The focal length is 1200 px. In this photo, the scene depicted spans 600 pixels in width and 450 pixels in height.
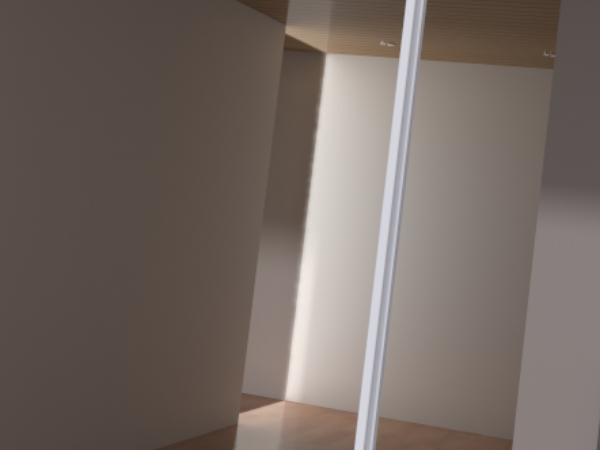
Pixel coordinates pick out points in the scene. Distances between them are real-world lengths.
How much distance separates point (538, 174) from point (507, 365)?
1405 millimetres

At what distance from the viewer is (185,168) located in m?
6.99

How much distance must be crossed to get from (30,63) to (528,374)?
2.74m

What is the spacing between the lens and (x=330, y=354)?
9226 mm

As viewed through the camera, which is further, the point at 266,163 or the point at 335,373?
the point at 335,373

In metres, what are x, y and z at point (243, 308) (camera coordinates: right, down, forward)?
(-0.37, 0.55, 8.03)

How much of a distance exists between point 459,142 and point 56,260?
3934 mm

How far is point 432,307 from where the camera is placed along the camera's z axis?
895cm

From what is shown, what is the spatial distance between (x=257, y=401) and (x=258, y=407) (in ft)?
0.76

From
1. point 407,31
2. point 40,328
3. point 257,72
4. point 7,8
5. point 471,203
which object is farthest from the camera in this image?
point 471,203

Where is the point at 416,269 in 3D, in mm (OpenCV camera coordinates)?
(869, 327, 8999)

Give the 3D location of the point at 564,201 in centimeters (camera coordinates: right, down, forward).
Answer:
(126, -11, 571)

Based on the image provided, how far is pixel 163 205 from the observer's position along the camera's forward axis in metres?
6.80

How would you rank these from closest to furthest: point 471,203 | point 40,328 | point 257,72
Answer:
point 40,328, point 257,72, point 471,203

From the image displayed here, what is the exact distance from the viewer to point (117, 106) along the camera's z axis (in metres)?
6.20

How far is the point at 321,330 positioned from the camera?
925 centimetres

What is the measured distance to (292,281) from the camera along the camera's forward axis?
9.35 meters

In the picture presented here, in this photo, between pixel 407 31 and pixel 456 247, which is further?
pixel 456 247

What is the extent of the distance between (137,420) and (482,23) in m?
3.05

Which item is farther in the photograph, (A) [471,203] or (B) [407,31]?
(A) [471,203]

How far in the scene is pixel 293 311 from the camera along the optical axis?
30.7ft

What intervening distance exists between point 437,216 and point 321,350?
1.37 meters

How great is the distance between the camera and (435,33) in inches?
302
